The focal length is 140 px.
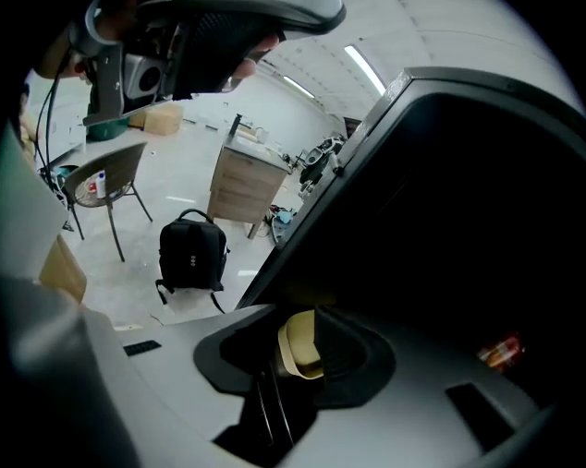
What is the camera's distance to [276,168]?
0.981m

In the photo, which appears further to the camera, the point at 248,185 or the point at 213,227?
the point at 248,185

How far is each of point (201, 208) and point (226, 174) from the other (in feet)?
2.417

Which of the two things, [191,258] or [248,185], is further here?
[248,185]

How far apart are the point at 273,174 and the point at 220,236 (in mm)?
625

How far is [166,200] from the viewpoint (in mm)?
1163

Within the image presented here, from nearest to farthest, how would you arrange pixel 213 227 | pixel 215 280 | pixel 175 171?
pixel 213 227
pixel 215 280
pixel 175 171

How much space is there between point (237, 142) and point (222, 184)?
35.1 cm

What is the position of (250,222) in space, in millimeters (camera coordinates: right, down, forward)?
(-393, -112, 1269)

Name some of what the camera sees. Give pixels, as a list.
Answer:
- chair (104, 183)
- container (299, 344)

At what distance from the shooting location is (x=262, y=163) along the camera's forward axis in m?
0.919

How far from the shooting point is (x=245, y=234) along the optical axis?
1414 millimetres

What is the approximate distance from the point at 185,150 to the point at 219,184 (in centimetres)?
218.1

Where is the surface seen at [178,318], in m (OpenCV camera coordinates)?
(-0.716, 0.533, 0.649)

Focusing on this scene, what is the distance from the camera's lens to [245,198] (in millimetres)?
1072

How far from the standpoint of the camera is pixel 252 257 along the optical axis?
1279 millimetres

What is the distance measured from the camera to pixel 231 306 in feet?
2.909

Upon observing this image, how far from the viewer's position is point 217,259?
2.300 feet
